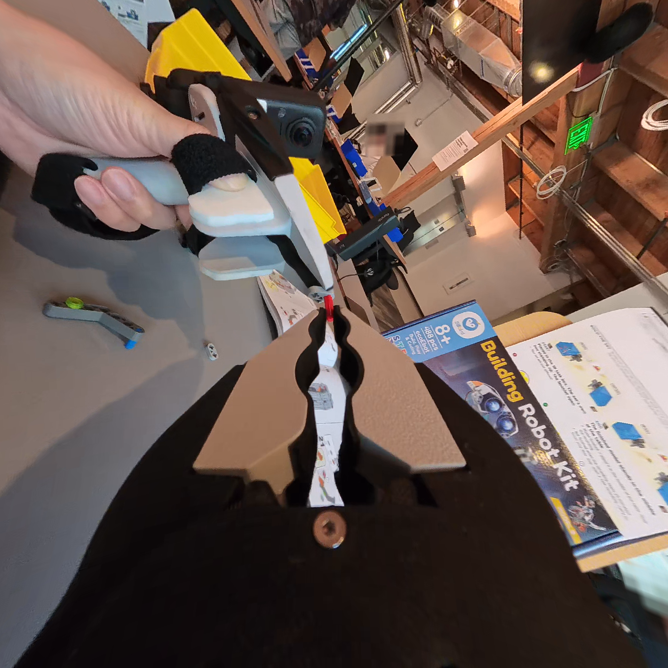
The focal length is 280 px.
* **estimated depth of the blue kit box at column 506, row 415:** 36.9 centimetres
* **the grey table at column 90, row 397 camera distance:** 16.4 centimetres
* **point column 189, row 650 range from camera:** 3.8 centimetres
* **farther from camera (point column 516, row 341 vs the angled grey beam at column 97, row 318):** Point column 516, row 341
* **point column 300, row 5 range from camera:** 172.4 centimetres
